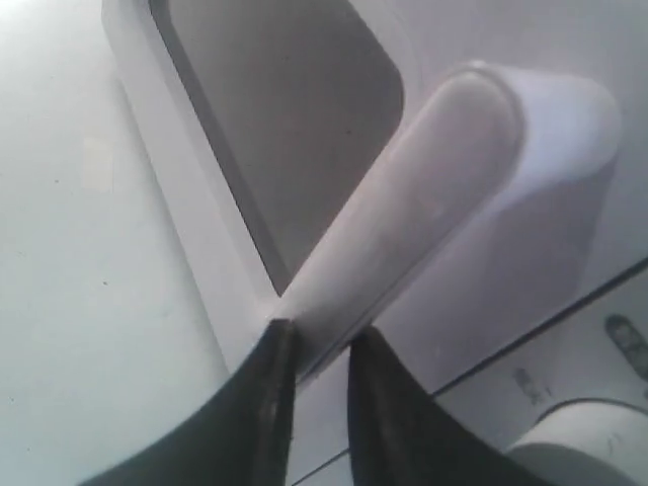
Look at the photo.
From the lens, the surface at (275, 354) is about 9.4 cm away.
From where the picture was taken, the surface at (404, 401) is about 8.1 cm away.
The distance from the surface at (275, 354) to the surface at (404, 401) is 2.6 cm.
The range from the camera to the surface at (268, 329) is 10.6 cm.
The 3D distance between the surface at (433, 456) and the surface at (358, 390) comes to 2.9 cm.
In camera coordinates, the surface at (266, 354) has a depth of 9.4 cm.
